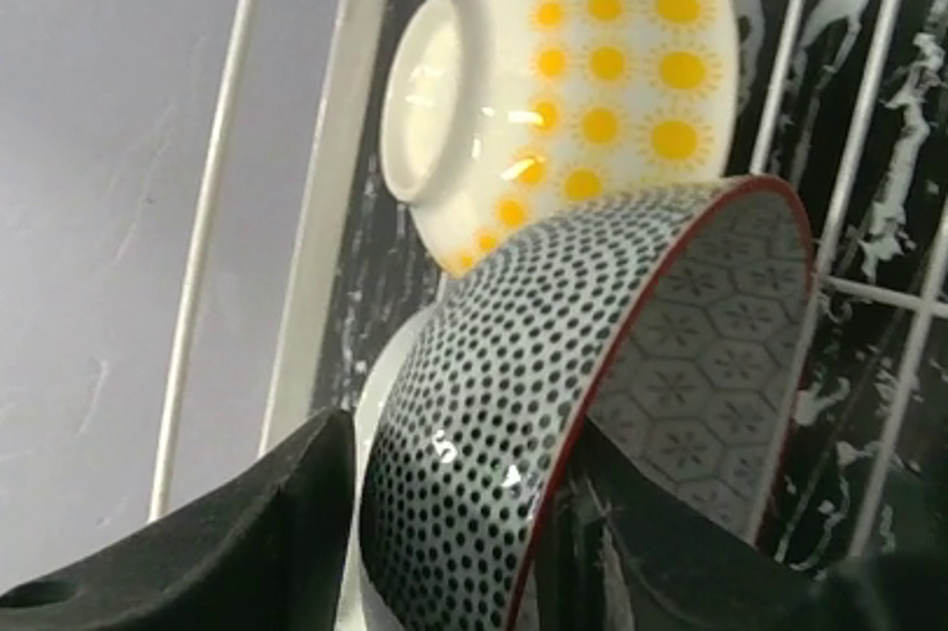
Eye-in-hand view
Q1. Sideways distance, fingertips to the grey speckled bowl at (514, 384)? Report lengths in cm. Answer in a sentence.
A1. Measured left/right from the fingertips, the grey speckled bowl at (514, 384) sits 1.1 cm to the right.

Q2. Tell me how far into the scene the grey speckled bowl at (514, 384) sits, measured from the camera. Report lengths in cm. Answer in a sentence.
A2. From the lens, the grey speckled bowl at (514, 384) is about 12.1 cm away.

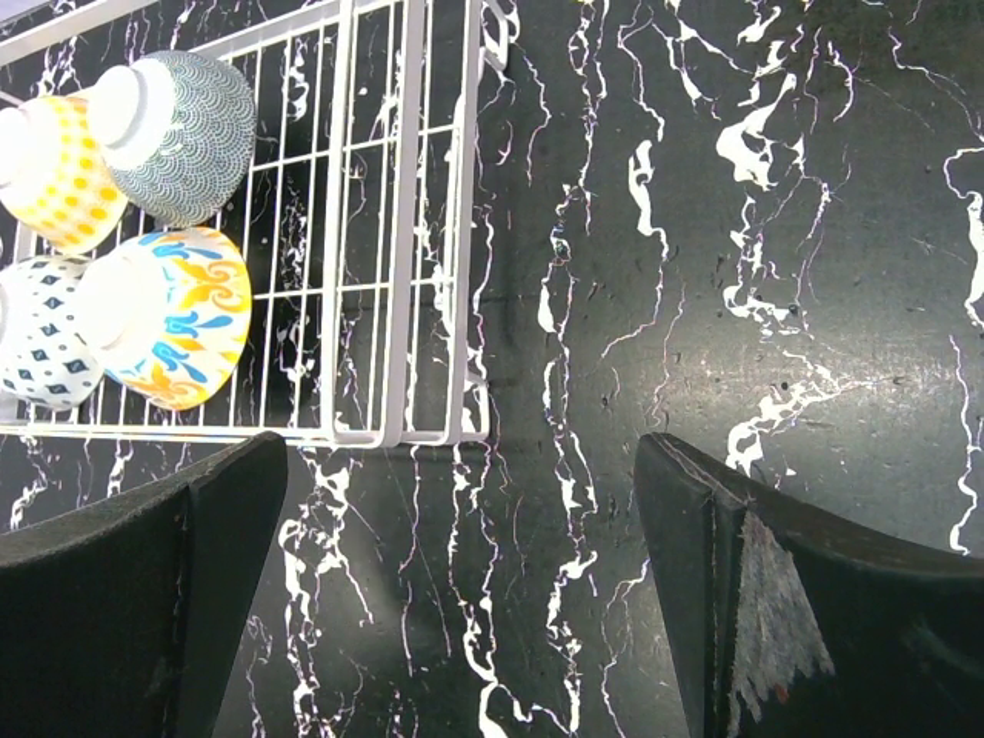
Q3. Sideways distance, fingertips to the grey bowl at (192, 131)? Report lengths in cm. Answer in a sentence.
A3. Measured left/right from the fingertips, the grey bowl at (192, 131) sits 16.7 cm to the left.

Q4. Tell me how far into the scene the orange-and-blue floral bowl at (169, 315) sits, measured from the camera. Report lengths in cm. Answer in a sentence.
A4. From the lens, the orange-and-blue floral bowl at (169, 315) is about 34.1 cm away.

